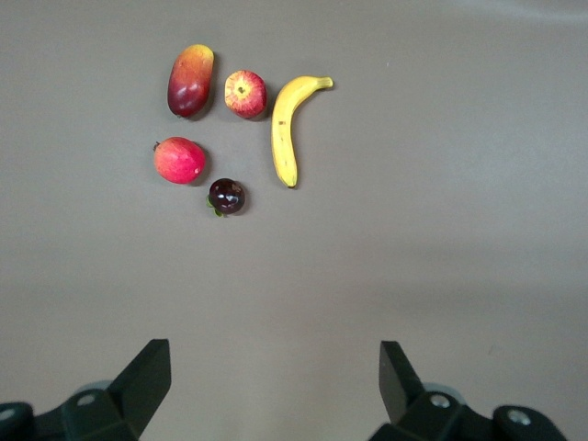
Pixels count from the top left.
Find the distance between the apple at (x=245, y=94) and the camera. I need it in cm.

55.6 centimeters

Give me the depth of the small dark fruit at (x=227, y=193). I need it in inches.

23.1 inches

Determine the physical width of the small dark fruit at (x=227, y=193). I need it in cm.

6.0 centimeters

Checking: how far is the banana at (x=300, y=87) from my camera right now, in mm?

578 millimeters

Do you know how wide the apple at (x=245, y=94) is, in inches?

2.5 inches

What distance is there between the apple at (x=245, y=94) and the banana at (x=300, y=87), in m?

0.091 meters

